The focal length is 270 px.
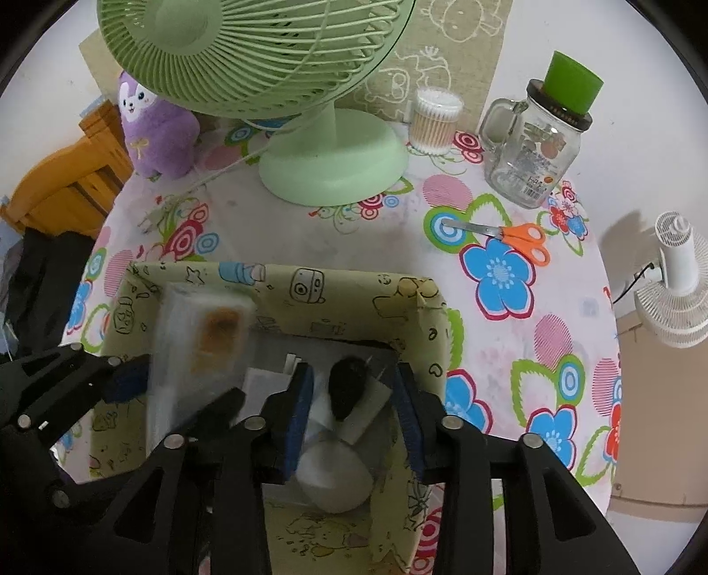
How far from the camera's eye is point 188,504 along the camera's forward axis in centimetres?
4.6

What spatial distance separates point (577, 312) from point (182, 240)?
431 millimetres

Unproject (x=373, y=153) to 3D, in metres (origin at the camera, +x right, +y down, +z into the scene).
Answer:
(0.023, -0.160, 0.260)

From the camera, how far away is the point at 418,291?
0.391 feet

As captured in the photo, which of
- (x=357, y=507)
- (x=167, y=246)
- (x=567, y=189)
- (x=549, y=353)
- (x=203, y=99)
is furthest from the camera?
(x=567, y=189)

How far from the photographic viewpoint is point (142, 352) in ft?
0.473

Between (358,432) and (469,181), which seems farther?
(469,181)

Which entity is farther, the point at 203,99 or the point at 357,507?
the point at 357,507

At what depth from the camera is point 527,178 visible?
21.9 cm

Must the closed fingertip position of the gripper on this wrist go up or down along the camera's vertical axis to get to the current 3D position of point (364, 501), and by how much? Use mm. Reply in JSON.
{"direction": "down", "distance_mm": 101}

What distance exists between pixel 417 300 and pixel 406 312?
1.4 cm

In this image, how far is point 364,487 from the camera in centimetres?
15.2

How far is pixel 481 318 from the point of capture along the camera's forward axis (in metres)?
0.215

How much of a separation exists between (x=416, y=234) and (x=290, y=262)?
4.69 inches

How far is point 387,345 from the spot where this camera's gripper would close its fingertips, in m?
0.068

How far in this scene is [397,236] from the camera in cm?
24.5

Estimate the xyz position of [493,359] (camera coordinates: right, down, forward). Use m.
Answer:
(0.118, 0.047, 0.203)

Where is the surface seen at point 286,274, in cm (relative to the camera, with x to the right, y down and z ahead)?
(-3.1, -1.3, 12.4)

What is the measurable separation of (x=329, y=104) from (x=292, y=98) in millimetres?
95

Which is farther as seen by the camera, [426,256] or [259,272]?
[426,256]

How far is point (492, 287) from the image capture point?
0.738 feet

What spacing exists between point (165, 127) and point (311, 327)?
1.033 feet

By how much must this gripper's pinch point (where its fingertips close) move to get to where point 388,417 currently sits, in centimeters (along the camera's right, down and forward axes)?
(2.4, 4.1, 4.3)

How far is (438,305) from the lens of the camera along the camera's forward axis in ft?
0.386

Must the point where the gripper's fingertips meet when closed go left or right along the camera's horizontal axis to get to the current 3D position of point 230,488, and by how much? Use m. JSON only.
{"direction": "left", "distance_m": 0.030}

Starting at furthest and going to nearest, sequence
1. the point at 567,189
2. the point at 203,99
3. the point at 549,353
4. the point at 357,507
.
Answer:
the point at 567,189
the point at 549,353
the point at 357,507
the point at 203,99

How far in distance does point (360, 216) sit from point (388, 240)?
38 mm
